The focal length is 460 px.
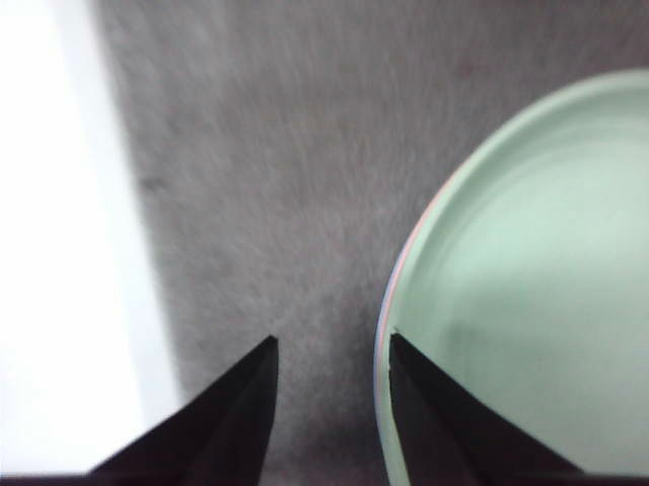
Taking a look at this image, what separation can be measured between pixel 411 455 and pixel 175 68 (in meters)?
0.167

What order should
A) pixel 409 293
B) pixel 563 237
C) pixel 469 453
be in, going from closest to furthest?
pixel 469 453 < pixel 409 293 < pixel 563 237

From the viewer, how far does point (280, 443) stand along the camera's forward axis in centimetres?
18.2

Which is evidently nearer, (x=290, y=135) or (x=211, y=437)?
(x=211, y=437)

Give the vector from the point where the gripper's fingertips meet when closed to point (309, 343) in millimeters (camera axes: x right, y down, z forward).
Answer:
(-10, 12, 62)

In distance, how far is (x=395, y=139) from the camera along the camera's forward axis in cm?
19.3

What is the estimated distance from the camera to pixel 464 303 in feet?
0.534

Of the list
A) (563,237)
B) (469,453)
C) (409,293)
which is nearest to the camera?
(469,453)

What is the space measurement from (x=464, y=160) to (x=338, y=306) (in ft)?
0.270

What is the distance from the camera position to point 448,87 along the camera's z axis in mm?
196

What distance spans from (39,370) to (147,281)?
52 mm

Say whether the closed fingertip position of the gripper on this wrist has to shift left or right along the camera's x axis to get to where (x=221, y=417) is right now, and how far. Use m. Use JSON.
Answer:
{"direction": "left", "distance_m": 0.021}

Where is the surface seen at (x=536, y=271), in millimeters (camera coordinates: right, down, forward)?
(77, 11, 173)

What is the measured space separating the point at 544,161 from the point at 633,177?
1.73 inches

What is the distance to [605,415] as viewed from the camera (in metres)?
0.188

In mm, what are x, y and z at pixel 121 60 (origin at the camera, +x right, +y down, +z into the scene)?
(-85, -73, 185)

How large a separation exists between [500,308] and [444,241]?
0.123 feet

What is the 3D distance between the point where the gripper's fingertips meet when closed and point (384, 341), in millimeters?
32

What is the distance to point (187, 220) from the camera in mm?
184

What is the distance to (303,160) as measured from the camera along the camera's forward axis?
0.190 m

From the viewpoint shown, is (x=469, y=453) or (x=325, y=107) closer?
(x=469, y=453)

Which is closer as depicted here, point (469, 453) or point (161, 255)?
point (469, 453)

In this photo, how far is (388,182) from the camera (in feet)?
0.630

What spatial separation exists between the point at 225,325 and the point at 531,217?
0.124 metres

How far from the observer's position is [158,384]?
0.179 m

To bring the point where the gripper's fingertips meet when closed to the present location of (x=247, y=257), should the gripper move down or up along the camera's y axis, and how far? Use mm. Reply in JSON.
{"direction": "up", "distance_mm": 23}

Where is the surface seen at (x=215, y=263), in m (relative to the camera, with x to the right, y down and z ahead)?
(-0.047, 0.009, 0.184)
